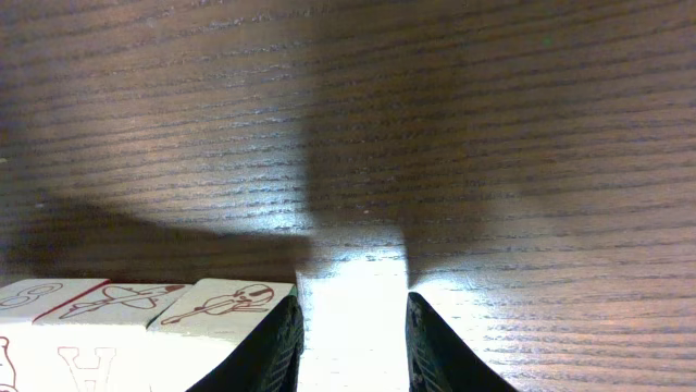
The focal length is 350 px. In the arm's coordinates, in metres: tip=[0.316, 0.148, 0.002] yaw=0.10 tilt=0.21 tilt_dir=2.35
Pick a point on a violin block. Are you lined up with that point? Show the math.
Violin block: at (197, 332)
Spot straight below the gripper: (350, 295)
Gap right in the picture ≈ -0.036 m
Gap up in the picture ≈ 0.001 m
Picture right, in the arm's axes = (cos(yaw), sin(yaw)) = (cos(0.10), sin(0.10)) = (0.995, 0.100)
Picture up, in the arm's axes = (-sin(yaw), cos(yaw)) = (-0.100, 0.995)
Move = gap right · picture right + gap up · picture up = -0.036 · (0.995, 0.100) + 0.001 · (-0.100, 0.995) = (-0.036, -0.003) m
New position = tip + move = (0.316, 0.148) + (-0.036, -0.003) = (0.280, 0.145) m
Length of the move = √((-0.036)² + (-0.003)²) = 0.036 m
Lined up (within 0.02 m)? 0.036 ≥ 0.02, so no
